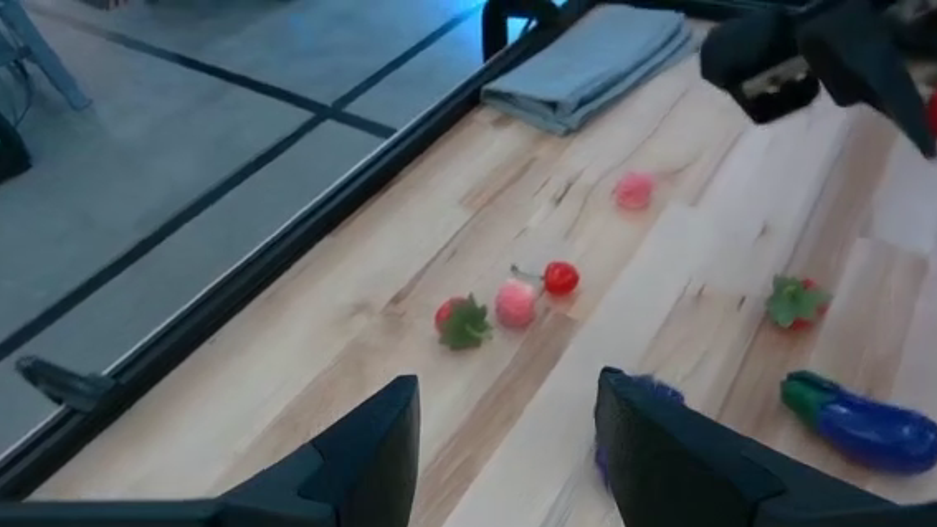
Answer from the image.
The distance from the gripper fingertips to the small strawberry at pixel (797,304) is what? Reply in plain English. Estimated at 11.8 inches.
Looking down the gripper's axis, how far ahead of the tips is the eggplant at pixel (888,436)? Reply in plain English. Approximately 5.3 inches.
Tell me the sideways offset of the eggplant at pixel (888,436) relative to the end effector. Reply in plain English. It's 8.3 inches to the right.
In the wrist cam view, is the eggplant at pixel (888,436) up or down from where the gripper points, and by how much? Reply in plain English. About 4.0 inches down.
